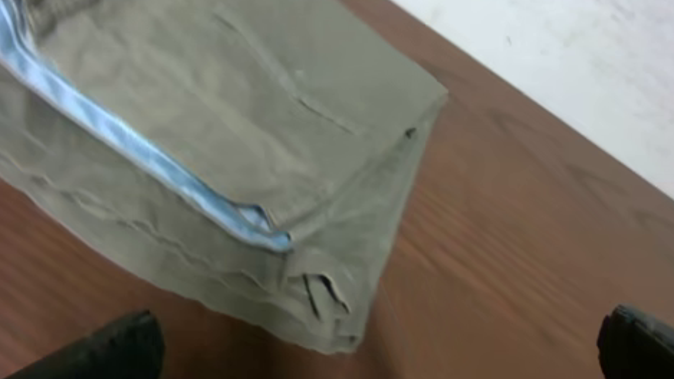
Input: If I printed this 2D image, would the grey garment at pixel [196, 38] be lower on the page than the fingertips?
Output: no
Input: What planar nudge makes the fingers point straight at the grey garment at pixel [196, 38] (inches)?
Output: 4.6 in to the left; 0.7 in up
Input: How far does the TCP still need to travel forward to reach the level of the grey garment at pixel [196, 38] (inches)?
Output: 9.0 in
